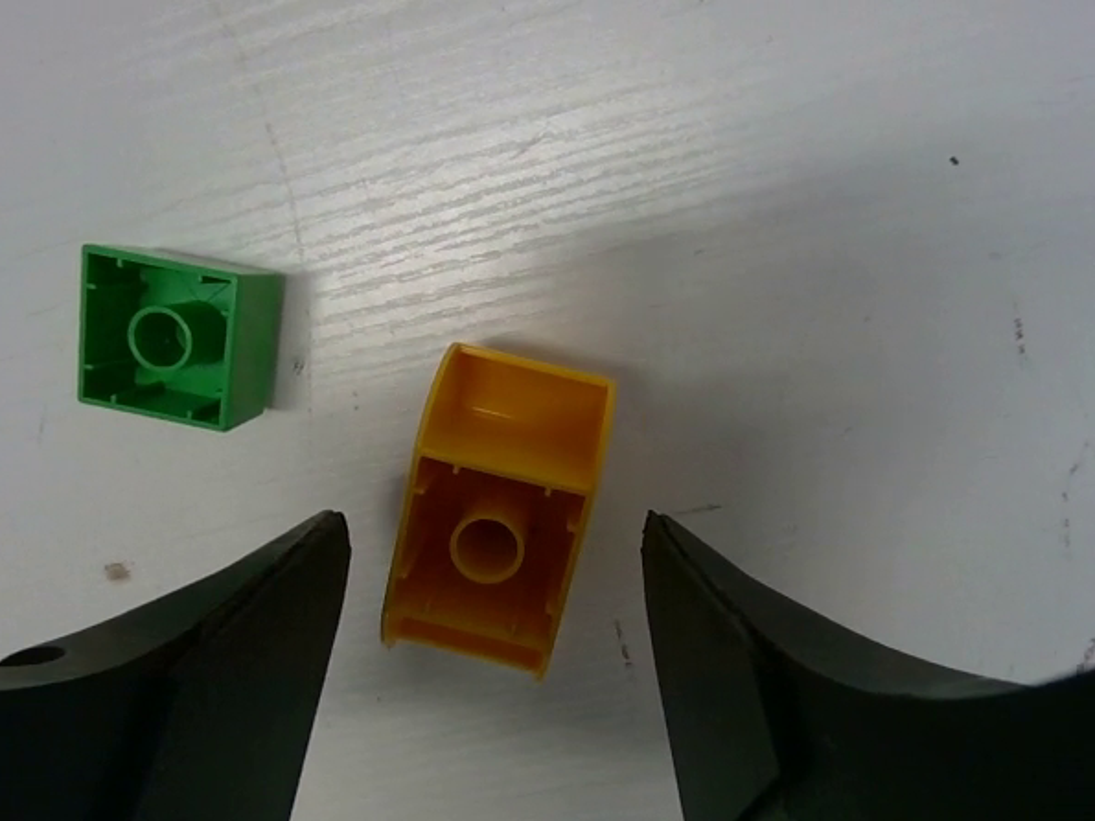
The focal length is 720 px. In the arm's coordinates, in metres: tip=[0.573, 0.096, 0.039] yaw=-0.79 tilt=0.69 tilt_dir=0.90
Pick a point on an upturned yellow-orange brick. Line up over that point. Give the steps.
Upturned yellow-orange brick: at (497, 516)
Where the gripper would land: (494, 532)
Offset right in the image: about 0.003 m
Offset up in the image: about 0.011 m
Image right, in the arm's axes = (cos(yaw), sin(yaw)) = (cos(-0.79), sin(-0.79)) = (0.704, -0.710)
Image up, in the arm's axes = (-sin(yaw), cos(yaw)) = (0.710, 0.704)
Move = offset right * image right + offset up * image up = 0.003 * (0.704, -0.710) + 0.011 * (0.710, 0.704) = (0.010, 0.006) m
New position = tip + move = (0.573, 0.096) + (0.010, 0.006) = (0.583, 0.102) m
Distance to move = sqrt(0.010^2 + 0.006^2) = 0.012 m
Already lined up (within 0.02 m)? 0.012 < 0.02, so yes
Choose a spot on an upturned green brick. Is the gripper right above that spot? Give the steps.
Upturned green brick: at (175, 335)
Where the gripper would land: (494, 532)
Offset right in the image: about -0.069 m
Offset up in the image: about 0.039 m
Image right, in the arm's axes = (cos(yaw), sin(yaw)) = (cos(-0.79), sin(-0.79)) = (0.704, -0.710)
Image up, in the arm's axes = (-sin(yaw), cos(yaw)) = (0.710, 0.704)
Move = offset right * image right + offset up * image up = -0.069 * (0.704, -0.710) + 0.039 * (0.710, 0.704) = (-0.021, 0.076) m
New position = tip + move = (0.573, 0.096) + (-0.021, 0.076) = (0.552, 0.172) m
Distance to move = sqrt((-0.021)^2 + 0.076^2) = 0.079 m
Lined up (within 0.02 m)? 0.079 >= 0.02, so no
